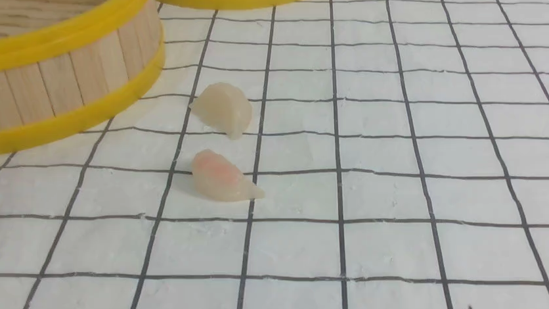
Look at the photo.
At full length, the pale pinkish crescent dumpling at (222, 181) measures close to 0.04 meters.
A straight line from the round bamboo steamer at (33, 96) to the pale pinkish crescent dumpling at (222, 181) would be 0.12 meters long.
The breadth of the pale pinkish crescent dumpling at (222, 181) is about 0.02 meters.
